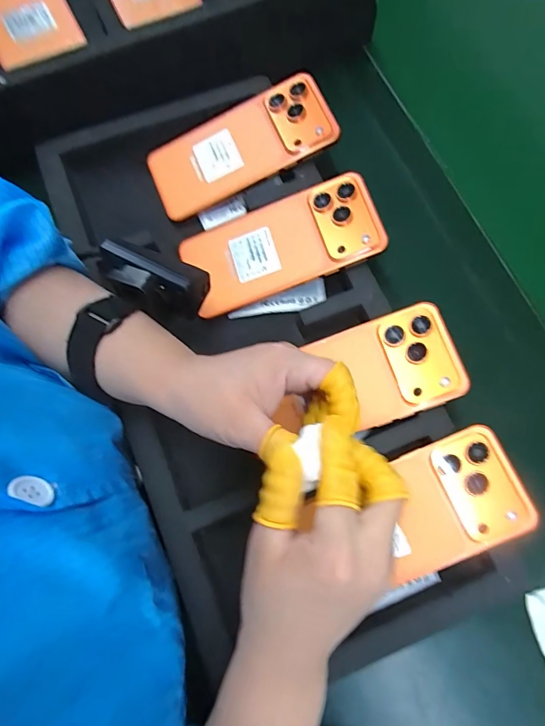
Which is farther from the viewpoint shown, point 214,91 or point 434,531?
point 214,91

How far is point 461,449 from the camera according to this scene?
0.854ft

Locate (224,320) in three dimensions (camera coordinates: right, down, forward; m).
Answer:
(-0.039, -0.031, 0.348)

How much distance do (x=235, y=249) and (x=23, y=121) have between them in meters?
0.210

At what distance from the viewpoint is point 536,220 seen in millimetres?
804

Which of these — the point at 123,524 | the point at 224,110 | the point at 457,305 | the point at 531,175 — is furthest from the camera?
the point at 531,175

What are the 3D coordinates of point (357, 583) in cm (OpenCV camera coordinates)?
(3.7, 9.8, 16.1)

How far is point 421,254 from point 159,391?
0.901ft

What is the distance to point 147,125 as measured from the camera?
403 millimetres

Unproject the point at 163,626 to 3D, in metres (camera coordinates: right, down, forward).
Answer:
(-0.060, 0.148, 0.208)

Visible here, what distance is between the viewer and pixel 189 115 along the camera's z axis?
1.324 ft

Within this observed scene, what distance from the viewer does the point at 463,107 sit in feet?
2.746

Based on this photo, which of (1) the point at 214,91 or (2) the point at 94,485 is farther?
(1) the point at 214,91

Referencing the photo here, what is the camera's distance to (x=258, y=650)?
0.571 ft

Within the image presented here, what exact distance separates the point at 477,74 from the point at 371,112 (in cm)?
55.4

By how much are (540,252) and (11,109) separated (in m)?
0.875

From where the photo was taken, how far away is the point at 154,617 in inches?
8.19

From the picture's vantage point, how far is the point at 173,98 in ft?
1.326

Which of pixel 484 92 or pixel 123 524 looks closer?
pixel 123 524

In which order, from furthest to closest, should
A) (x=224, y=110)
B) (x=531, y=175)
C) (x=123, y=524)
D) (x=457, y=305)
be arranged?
(x=531, y=175), (x=224, y=110), (x=457, y=305), (x=123, y=524)

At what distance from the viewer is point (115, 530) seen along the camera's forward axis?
0.739 ft

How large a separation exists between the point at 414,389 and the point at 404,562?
0.396 feet

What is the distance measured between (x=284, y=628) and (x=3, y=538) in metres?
0.137
